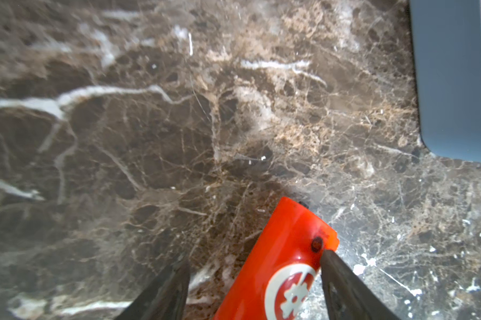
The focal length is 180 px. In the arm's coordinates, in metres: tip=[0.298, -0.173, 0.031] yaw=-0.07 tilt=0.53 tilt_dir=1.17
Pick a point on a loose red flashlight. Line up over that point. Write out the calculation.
Loose red flashlight: pixel (280, 249)
Going straight down, the gripper lands at: (255, 261)
Gap right in the image ≈ 0.010 m
Gap up in the image ≈ 0.008 m
Image right, in the arm's axes = (cos(yaw), sin(yaw)) = (cos(-0.07), sin(-0.07)) = (0.998, -0.070)
Image up, in the arm's axes = (-sin(yaw), cos(yaw)) = (0.070, 0.998)
Move = gap right × image right + gap up × image up = 0.010 × (0.998, -0.070) + 0.008 × (0.070, 0.998) = (0.011, 0.007) m
New position = tip + move = (0.298, -0.173) + (0.011, 0.007) = (0.309, -0.166) m
Length of the move = √(0.011² + 0.007²) = 0.013 m
Lined up to begin with (within 0.02 m)? 0.013 < 0.02, so yes
